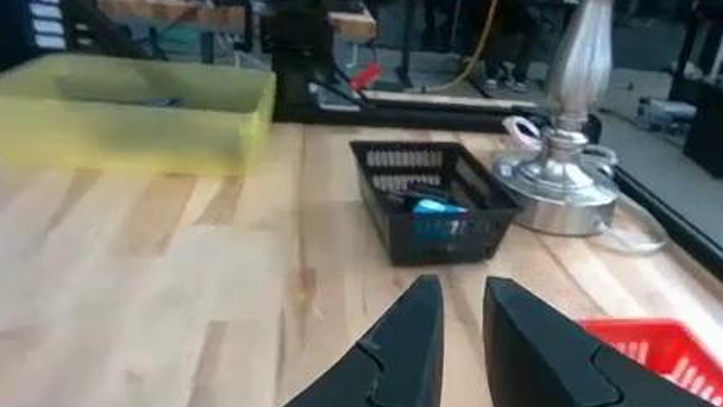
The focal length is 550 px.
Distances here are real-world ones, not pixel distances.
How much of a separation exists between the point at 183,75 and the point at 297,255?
0.340 m

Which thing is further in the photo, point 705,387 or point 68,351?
point 68,351

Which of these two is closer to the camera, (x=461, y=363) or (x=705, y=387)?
(x=705, y=387)

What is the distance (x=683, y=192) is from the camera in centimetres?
273.5

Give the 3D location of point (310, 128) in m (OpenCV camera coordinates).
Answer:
(-0.063, -0.096, 0.717)

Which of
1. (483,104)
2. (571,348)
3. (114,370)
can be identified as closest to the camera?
(571,348)

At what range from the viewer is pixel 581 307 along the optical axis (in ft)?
1.289

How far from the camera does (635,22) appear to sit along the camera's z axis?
13.279 ft

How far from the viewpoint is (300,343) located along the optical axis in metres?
0.344

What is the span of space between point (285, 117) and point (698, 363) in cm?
57.1

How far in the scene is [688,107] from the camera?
362.7 centimetres

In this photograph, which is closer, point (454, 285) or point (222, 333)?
point (222, 333)

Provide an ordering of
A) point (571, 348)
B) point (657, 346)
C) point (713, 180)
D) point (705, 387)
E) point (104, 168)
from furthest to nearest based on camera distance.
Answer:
point (713, 180) > point (104, 168) > point (657, 346) > point (705, 387) > point (571, 348)

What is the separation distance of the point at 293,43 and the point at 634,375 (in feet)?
2.249

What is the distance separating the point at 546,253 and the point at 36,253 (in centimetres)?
39.2

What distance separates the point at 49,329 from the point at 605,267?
402mm

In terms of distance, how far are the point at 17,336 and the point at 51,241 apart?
0.112m

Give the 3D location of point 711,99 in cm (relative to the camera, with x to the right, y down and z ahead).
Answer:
(204.7, -61.1, 301.2)

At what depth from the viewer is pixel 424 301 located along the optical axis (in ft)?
0.298

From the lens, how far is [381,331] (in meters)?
0.081

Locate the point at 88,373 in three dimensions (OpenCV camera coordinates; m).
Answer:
(-0.146, 0.092, 0.312)

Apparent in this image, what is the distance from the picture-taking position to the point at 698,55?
383.9cm

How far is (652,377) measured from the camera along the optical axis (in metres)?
0.062
